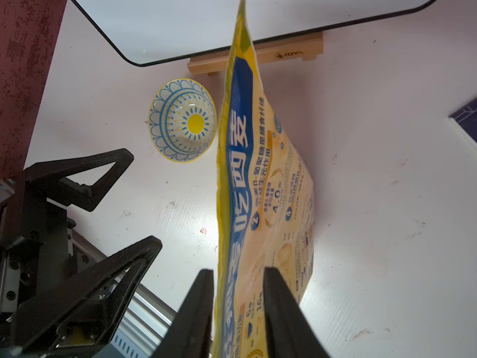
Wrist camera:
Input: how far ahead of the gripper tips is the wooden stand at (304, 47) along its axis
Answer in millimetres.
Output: 250 millimetres
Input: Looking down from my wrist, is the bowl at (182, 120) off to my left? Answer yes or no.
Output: yes
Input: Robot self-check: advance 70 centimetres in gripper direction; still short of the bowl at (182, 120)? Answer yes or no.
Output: no
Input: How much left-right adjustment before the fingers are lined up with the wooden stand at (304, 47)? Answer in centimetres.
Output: right 8.5 centimetres
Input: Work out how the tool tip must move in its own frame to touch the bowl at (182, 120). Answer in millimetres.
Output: left 96 millimetres, down 41 millimetres and forward 314 millimetres
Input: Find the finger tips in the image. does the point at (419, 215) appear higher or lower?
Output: higher
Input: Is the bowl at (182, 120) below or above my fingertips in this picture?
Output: above
